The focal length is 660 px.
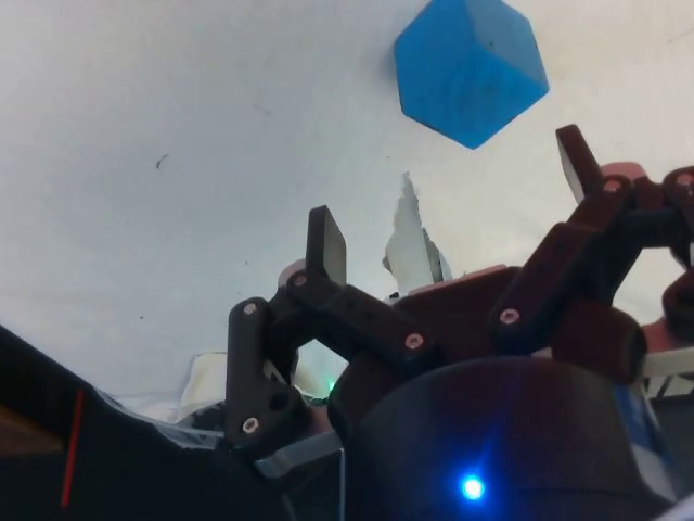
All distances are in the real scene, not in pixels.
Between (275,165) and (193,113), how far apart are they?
0.062 meters

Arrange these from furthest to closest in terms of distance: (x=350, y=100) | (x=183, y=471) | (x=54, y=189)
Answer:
(x=183, y=471)
(x=54, y=189)
(x=350, y=100)

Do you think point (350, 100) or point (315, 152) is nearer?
point (350, 100)

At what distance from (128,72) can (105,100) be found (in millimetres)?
26

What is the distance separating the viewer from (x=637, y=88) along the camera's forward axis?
0.371 meters

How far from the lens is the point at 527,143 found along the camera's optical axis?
0.407m

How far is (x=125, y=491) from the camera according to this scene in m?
0.956

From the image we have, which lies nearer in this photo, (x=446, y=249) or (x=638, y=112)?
(x=638, y=112)

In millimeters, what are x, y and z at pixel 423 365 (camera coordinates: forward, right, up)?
(142, 16, -20)

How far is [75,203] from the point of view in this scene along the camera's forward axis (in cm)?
44.0

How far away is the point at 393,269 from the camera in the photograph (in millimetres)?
525

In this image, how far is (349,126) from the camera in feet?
1.272

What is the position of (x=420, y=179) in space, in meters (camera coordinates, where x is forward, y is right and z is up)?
(0.432, 0.046, 0.061)

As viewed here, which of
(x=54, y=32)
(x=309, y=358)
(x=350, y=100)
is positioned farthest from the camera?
(x=309, y=358)

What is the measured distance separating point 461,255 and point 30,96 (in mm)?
312

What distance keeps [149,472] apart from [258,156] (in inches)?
27.42

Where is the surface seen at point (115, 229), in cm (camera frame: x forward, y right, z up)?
(46.7, -16.5, 3.0)

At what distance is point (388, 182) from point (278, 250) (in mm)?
111

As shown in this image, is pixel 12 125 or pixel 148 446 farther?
pixel 148 446

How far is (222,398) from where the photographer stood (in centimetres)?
70.9

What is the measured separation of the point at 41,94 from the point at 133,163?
2.61 inches

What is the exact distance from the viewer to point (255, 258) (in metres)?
0.507

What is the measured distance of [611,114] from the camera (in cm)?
38.8
